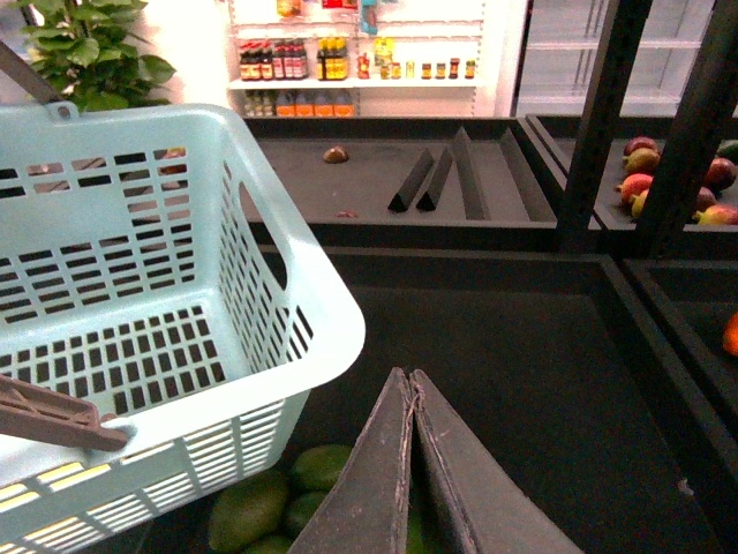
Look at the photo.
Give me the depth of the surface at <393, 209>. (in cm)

Approx. 105.9 centimetres

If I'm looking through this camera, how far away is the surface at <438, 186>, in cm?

Approx. 113.4 centimetres

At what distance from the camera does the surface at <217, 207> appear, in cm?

Approx. 42.3 centimetres

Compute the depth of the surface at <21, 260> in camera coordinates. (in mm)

Approx. 387 millimetres

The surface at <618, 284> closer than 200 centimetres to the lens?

Yes

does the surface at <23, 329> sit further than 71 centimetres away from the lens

No

